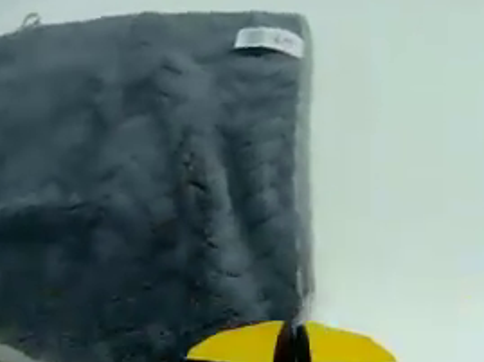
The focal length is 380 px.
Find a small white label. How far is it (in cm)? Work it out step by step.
Position in the image: (285, 42)
Edge pixels: (237, 35), (303, 45)
Span in the image = √((303 - 237)² + (45 - 35)²) = 67 px
True span ≈ 5.4 cm
Distance from the camera = focal length · true span / span in the image = 380 · 5.4 / 67 = 30.6 cm
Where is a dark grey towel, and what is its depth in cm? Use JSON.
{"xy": [81, 188], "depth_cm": 18.1}
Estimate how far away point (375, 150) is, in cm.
20.4
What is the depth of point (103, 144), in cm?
20.8
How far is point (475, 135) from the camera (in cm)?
21.2
